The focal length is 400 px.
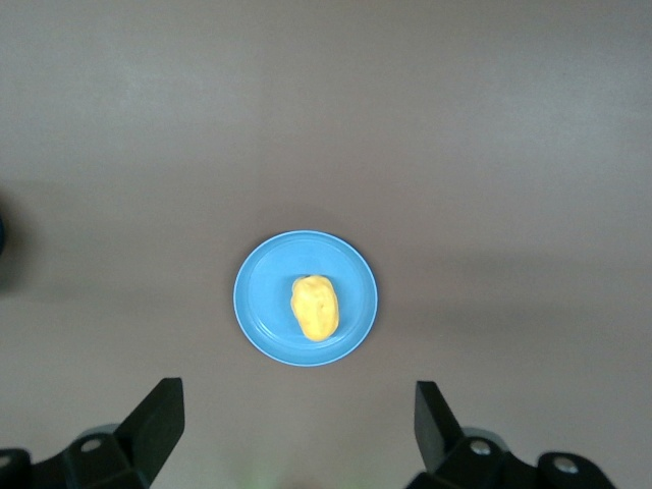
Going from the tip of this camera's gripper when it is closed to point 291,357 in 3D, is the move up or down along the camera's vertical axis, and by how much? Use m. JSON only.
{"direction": "down", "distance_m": 0.102}

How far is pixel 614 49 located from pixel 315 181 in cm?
41.2

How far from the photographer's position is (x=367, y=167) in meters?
0.525

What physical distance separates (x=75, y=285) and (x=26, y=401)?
215mm

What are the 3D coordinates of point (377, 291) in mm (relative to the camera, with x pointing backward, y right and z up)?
(-560, 69, -65)

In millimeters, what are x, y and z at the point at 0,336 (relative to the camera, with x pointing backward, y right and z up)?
(-583, -490, -135)

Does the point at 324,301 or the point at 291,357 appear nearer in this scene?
the point at 324,301

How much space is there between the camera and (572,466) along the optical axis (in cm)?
9.4

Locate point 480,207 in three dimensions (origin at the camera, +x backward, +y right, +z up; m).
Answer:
(-0.534, 0.206, 0.053)

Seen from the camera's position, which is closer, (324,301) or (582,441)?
(324,301)

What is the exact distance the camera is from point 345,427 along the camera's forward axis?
1.996 feet

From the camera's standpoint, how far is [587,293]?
1.831ft

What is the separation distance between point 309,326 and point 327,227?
13.5cm

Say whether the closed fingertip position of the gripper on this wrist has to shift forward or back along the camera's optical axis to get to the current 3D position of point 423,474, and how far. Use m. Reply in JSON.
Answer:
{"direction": "back", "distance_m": 0.076}

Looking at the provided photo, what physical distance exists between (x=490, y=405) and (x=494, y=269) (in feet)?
0.707

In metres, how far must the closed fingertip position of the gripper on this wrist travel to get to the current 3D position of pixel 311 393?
0.465

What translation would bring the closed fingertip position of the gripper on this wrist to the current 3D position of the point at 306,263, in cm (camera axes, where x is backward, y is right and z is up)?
(-38.2, -2.0, 3.6)

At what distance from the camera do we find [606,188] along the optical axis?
1.730ft

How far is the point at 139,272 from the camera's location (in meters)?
0.561

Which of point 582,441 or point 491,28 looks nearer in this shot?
point 491,28

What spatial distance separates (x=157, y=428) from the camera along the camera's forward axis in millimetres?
127

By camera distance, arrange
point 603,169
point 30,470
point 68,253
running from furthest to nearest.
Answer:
point 68,253
point 603,169
point 30,470

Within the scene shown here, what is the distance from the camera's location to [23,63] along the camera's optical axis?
19.70 inches

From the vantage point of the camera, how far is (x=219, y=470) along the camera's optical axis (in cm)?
63.0

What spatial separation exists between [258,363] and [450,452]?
0.517 m

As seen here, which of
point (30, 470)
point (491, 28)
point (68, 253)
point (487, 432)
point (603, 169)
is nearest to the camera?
point (30, 470)

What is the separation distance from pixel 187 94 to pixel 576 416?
72.9 cm
